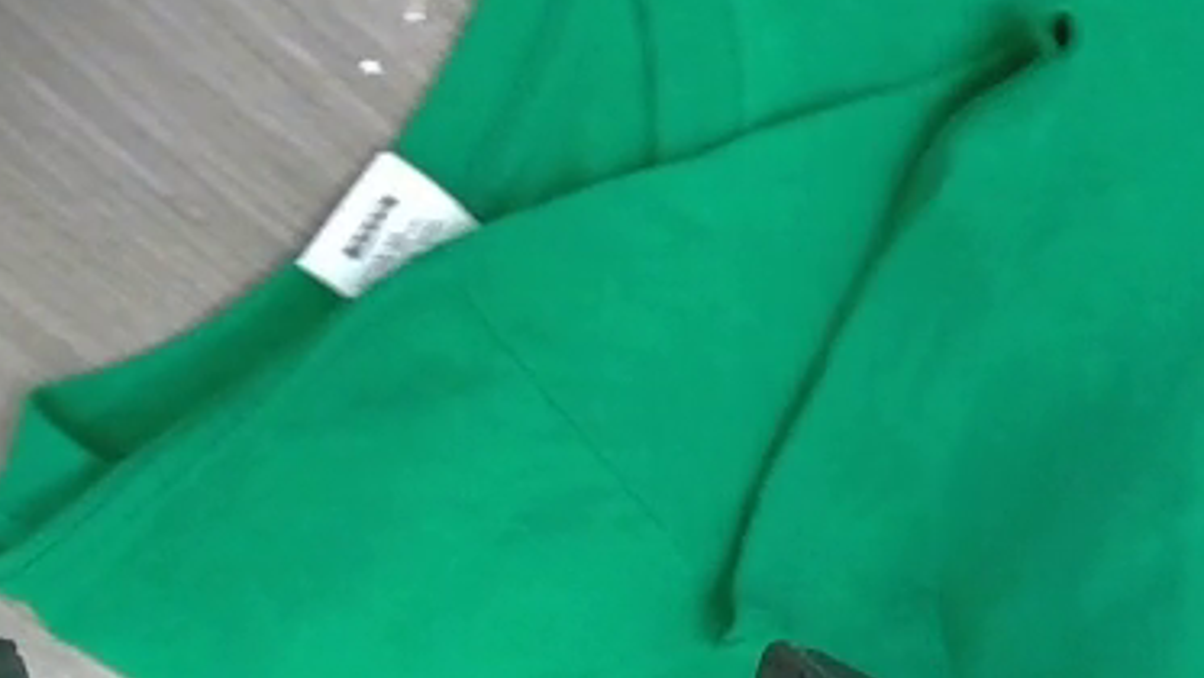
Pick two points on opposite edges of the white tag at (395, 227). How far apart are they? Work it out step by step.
True span ≈ 3.1 cm
Endpoints: (343, 295), (432, 181)
Span in pixels = √((432 − 343)² + (295 − 181)²) = 145 px
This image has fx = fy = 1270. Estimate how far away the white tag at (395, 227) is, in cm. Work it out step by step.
Distance = focal length × true span / span in pixels = 1270 × 3.1 / 145 = 27.2 cm
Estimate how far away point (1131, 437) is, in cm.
33.3
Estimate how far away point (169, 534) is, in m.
0.265
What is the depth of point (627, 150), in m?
0.282
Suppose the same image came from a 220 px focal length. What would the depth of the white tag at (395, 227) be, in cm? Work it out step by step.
Distance = focal length × true span / span in pixels = 220 × 3.1 / 145 = 4.7 cm
